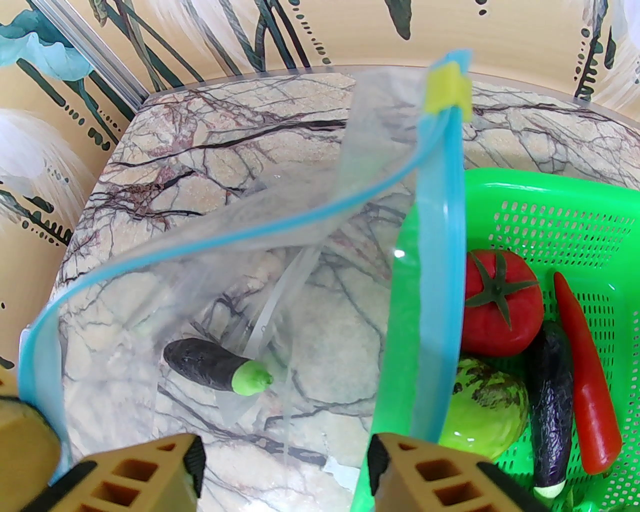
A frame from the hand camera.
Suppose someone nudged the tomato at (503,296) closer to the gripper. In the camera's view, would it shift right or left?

Left

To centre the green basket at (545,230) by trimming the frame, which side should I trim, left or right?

Left

